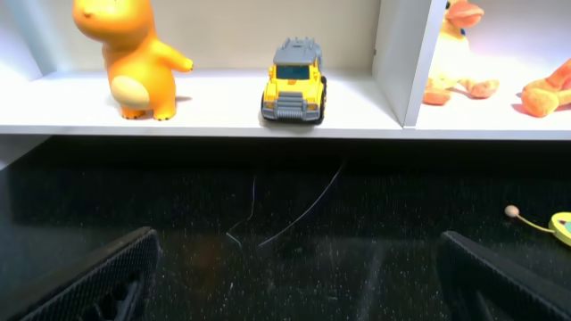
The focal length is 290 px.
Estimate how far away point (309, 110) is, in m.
0.261
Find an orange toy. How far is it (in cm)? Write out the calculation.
Position in the image: (546, 94)
Endpoints: (544, 78), (560, 105)
Span in pixels = sqrt((560 - 544)^2 + (105 - 78)^2) = 31 px
Physical span: about 3.1 cm
Distance from the camera = focal length * physical span / span in pixels = 290 * 3.1 / 31 = 29.0 cm
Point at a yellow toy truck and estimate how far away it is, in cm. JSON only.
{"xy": [294, 97], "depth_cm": 25.6}
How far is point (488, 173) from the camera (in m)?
0.383
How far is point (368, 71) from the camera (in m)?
0.432
